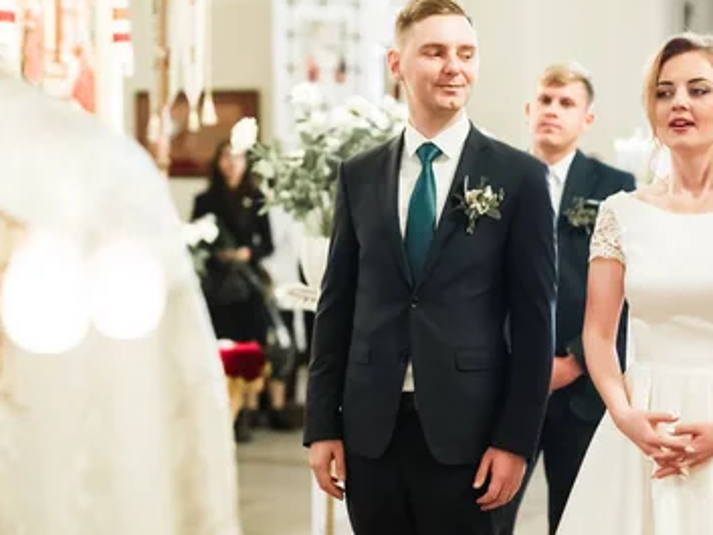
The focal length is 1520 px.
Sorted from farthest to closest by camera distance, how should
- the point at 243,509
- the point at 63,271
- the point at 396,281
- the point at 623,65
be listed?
1. the point at 623,65
2. the point at 243,509
3. the point at 396,281
4. the point at 63,271

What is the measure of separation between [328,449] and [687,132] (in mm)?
1014

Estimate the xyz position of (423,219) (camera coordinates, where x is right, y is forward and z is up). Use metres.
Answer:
(0.14, 3.15, 0.10)

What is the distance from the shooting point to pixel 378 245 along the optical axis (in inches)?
124

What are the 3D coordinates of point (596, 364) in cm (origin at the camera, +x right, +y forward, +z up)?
(53, 331, -21)

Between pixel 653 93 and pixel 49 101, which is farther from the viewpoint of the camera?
pixel 653 93

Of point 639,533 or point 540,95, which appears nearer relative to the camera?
point 639,533

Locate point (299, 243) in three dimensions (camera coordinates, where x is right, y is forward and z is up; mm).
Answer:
(-183, 4910, 78)

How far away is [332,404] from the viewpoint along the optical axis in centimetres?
322

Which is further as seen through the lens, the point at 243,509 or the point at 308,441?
the point at 243,509

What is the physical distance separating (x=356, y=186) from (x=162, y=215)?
1555 millimetres

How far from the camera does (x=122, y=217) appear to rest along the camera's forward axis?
5.47 ft

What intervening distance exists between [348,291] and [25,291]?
1657 mm

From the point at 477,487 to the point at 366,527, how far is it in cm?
26

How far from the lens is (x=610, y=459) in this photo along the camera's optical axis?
3242 mm

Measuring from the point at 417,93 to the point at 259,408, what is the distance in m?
7.07

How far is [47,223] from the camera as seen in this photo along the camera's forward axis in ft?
5.35

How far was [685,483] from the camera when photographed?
3131 millimetres

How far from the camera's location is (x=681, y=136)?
319 centimetres

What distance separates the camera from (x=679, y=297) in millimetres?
3176

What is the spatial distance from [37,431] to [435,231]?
1.58 meters

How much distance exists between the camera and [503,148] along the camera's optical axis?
3.16 meters

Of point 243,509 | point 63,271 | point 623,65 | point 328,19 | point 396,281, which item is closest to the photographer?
point 63,271
